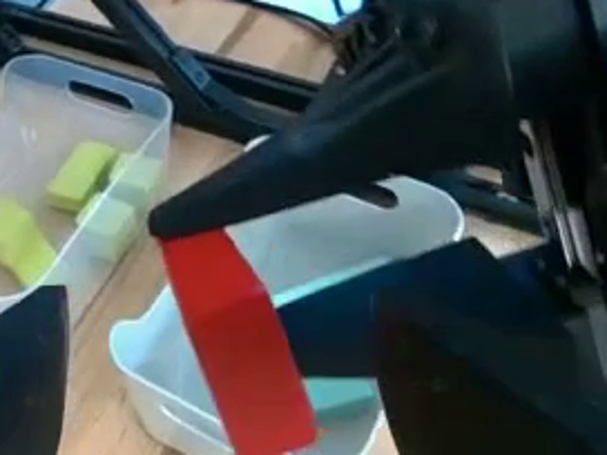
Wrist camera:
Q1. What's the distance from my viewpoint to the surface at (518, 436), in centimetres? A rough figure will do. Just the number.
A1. 8

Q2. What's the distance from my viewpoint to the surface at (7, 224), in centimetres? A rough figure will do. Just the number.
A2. 46

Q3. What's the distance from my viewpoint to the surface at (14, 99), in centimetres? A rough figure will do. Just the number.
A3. 55

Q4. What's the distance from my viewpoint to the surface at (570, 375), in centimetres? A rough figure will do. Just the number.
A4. 8

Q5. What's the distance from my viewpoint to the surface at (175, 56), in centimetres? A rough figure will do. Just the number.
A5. 55

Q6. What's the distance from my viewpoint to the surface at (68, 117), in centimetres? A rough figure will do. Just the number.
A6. 55

